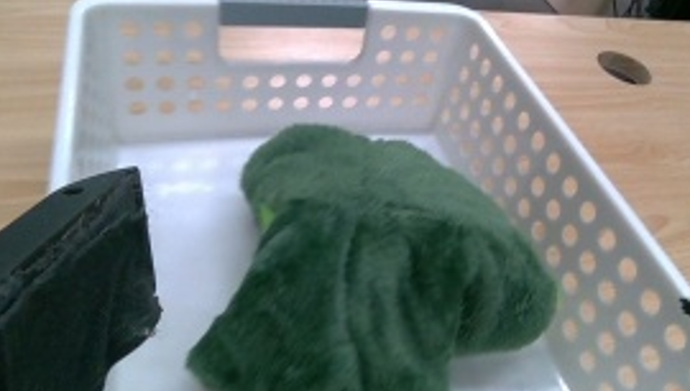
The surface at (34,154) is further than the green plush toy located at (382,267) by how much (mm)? 93 millimeters
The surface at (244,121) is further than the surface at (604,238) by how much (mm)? 92 millimeters
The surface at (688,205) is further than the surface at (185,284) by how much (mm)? 103 millimeters
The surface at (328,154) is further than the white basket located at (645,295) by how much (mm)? 34 millimeters
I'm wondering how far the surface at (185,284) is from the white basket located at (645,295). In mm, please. 192 millimeters
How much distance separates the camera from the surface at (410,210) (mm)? 216 millimeters
